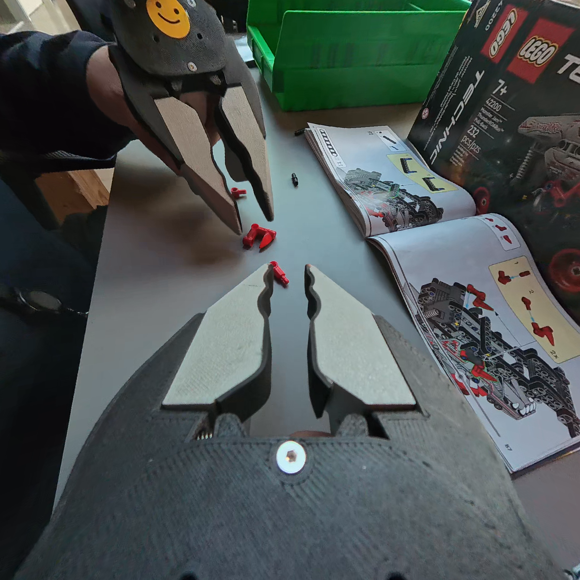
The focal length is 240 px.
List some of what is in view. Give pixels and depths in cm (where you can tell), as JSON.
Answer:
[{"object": "booklet", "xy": [439, 251], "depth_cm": 20.9}, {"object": "small red connector", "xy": [238, 192]}, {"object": "red angled connector", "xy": [279, 273]}, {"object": "green bin", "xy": [345, 53], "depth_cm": 31.2}, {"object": "desk", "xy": [150, 251], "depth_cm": 21.5}, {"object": "black pin", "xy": [294, 179], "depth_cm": 27.1}]

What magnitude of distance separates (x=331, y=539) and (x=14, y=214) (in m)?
0.330

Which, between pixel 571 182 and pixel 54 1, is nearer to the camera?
pixel 571 182

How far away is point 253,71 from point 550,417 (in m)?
0.601

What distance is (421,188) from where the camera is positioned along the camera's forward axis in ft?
0.846

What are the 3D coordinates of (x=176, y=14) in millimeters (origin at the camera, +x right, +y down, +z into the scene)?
(-76, -184, 162)

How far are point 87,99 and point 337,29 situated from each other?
11.19 inches

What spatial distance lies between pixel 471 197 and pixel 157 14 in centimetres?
30.0

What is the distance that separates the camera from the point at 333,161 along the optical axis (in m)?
0.285

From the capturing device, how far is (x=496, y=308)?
198 millimetres

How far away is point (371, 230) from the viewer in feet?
0.759

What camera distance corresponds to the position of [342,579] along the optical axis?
3.6cm

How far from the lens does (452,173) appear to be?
0.882 ft

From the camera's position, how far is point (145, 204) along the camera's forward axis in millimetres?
245

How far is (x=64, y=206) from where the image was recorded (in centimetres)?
82.8

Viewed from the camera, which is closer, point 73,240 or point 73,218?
point 73,240

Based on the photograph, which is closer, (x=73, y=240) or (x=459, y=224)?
(x=459, y=224)

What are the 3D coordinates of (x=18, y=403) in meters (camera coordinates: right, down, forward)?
(-0.203, 0.085, 0.182)
